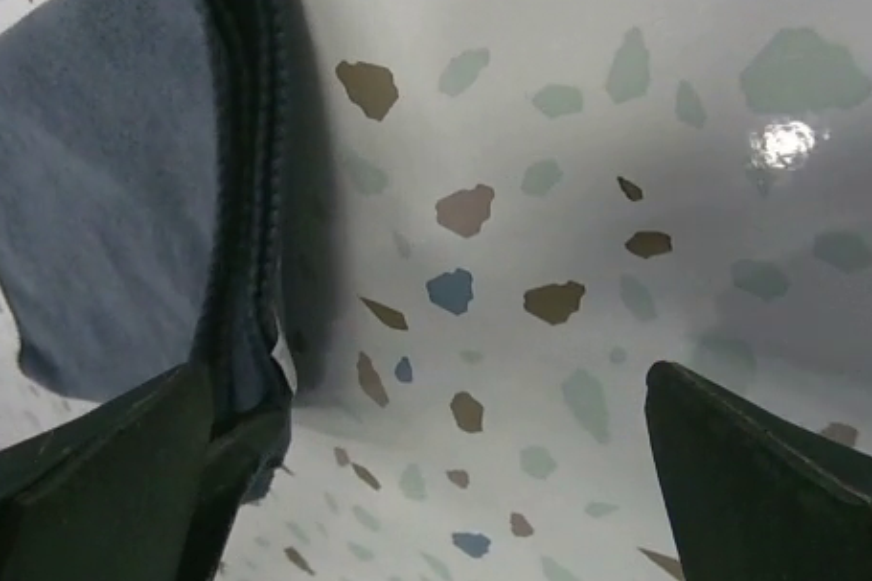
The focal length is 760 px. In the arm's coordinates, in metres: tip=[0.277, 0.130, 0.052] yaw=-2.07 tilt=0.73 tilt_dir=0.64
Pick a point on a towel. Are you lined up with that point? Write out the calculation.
Towel: pixel (102, 148)
Where the gripper would land if lowered vertically: (550, 281)
Gap right in the picture ≈ -0.167 m
Gap up in the picture ≈ -0.005 m, after correcting for the viewing angle (in raw pixels, the point is above the landing spot)
Picture right, in the arm's axes = (cos(yaw), sin(yaw)) = (cos(-2.07), sin(-2.07)) = (-0.479, -0.878)
Picture up, in the arm's axes = (-sin(yaw), cos(yaw)) = (0.878, -0.479)
Move = gap right × picture right + gap up × picture up = -0.167 × (-0.479, -0.878) + (-0.005) × (0.878, -0.479) = (0.076, 0.149) m
Target = tip + move = (0.277, 0.130) + (0.076, 0.149) = (0.353, 0.279) m
Distance to move = √(0.076² + 0.149²) = 0.167 m
Lined up (within 0.02 m)? 0.167 ≥ 0.02, so no
